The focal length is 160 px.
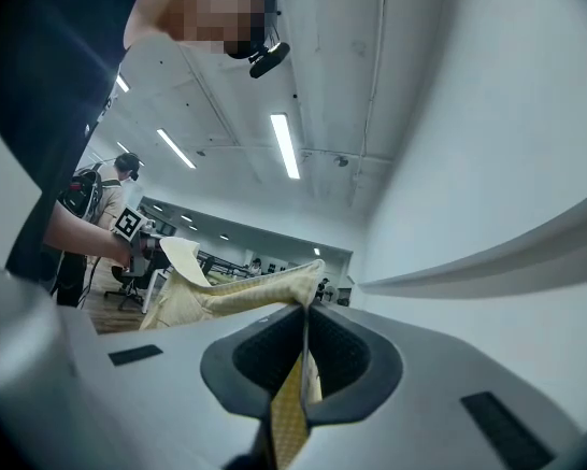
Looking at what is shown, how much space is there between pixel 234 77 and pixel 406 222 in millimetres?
2946

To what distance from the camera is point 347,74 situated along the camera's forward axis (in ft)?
4.081

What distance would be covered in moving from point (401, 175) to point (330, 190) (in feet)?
6.734

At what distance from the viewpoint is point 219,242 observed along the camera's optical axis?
513.4 centimetres

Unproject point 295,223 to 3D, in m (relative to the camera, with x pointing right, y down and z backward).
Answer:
(0.034, -0.274, -3.779)

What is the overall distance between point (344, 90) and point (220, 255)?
16.924 feet

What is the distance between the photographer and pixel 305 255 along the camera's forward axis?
191.61 inches

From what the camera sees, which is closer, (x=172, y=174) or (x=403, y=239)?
(x=403, y=239)

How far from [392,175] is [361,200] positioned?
1.296 metres

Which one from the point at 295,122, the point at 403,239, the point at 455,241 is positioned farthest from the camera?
the point at 295,122

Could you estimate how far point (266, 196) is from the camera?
4.149 metres

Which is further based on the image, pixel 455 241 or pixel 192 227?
pixel 192 227

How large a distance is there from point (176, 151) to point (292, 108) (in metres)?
2.827

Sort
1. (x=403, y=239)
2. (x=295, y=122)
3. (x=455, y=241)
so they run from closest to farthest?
(x=455, y=241)
(x=403, y=239)
(x=295, y=122)

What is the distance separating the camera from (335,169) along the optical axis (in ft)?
9.120

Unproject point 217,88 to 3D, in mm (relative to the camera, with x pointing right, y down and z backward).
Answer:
(-1299, -2325, -1956)

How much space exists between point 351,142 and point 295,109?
0.986 meters

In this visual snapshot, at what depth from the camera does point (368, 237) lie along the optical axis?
2.922 m

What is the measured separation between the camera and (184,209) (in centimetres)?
464.5

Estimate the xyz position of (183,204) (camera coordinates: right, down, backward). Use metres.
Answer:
(-3.458, -0.882, -4.591)

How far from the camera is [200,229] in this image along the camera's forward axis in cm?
536.0

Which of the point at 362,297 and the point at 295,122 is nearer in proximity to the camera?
the point at 295,122

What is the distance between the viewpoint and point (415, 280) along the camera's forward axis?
1157 mm
